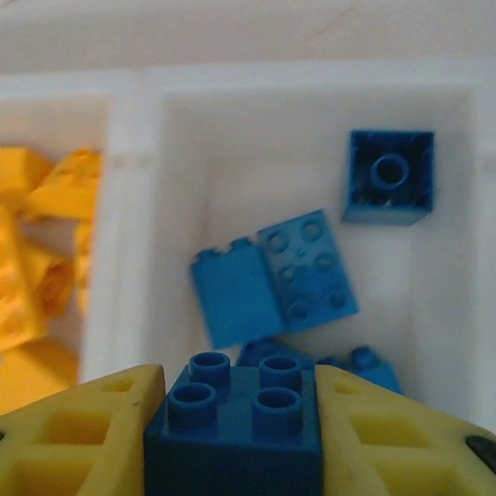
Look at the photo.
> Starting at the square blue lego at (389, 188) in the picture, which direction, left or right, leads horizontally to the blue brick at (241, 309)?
left
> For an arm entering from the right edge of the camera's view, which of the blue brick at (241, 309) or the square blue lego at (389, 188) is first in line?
the square blue lego
